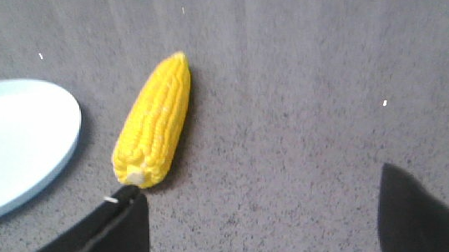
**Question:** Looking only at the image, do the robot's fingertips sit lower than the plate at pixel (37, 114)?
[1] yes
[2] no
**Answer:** 1

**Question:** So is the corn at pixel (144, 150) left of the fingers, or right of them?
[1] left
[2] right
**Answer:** 1

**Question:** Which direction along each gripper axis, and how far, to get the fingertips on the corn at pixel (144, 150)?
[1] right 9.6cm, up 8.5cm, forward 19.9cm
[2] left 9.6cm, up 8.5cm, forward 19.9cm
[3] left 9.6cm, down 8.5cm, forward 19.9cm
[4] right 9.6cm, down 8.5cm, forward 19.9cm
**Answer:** 3

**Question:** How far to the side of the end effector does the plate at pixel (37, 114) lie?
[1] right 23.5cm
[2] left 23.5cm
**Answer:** 2

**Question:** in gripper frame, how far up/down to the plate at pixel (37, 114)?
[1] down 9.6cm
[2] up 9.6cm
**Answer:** 1

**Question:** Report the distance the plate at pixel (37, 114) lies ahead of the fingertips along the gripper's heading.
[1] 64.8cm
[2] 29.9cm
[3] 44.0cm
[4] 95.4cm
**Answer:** 2

